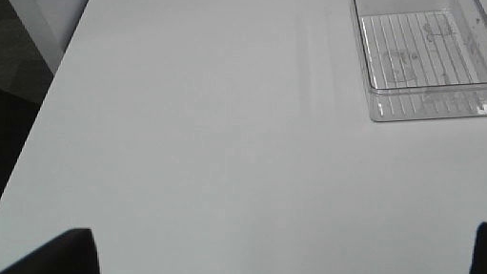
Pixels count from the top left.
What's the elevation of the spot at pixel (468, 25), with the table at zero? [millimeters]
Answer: Approximately 20 millimeters.
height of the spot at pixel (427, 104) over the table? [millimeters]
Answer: Approximately 21 millimeters.
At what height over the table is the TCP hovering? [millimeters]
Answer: Approximately 243 millimeters.
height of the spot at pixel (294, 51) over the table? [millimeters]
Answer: Approximately 0 millimeters.
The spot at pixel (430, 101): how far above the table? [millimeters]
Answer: Approximately 24 millimeters.
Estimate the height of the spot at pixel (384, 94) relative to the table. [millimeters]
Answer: Approximately 43 millimeters.
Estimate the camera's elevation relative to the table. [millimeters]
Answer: Approximately 355 millimeters.
